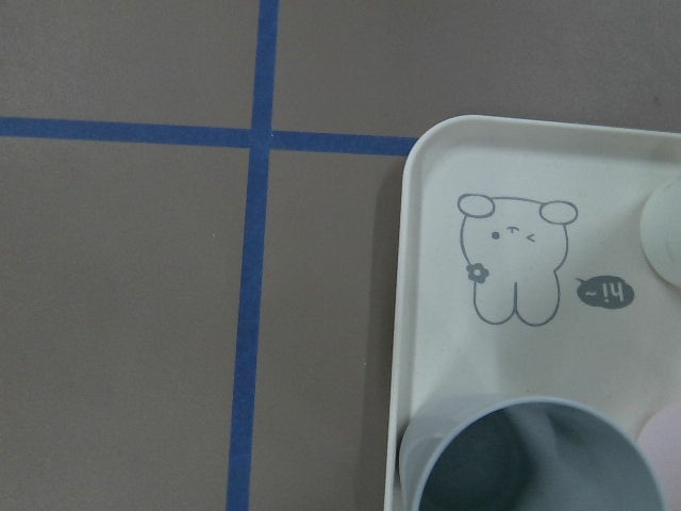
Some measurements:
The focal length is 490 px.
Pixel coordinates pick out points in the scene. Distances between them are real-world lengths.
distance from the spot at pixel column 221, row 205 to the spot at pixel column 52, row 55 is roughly 113 mm
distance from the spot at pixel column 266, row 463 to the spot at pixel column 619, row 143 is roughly 227 mm
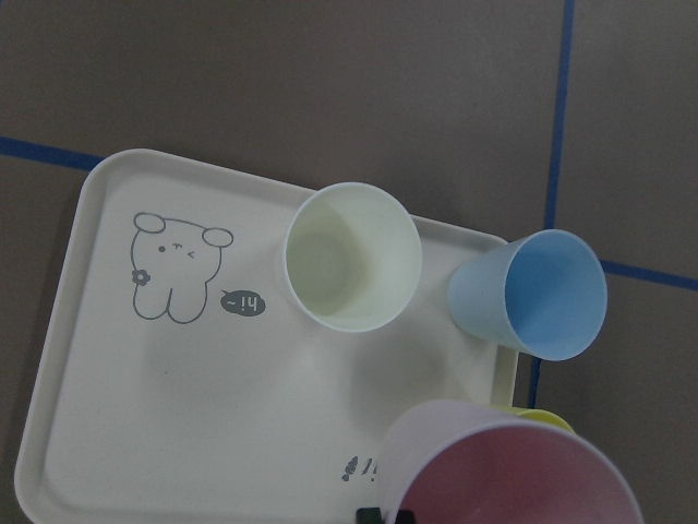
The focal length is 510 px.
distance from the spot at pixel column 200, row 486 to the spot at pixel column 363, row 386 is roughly 118 mm
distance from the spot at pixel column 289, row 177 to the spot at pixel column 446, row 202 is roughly 118 mm
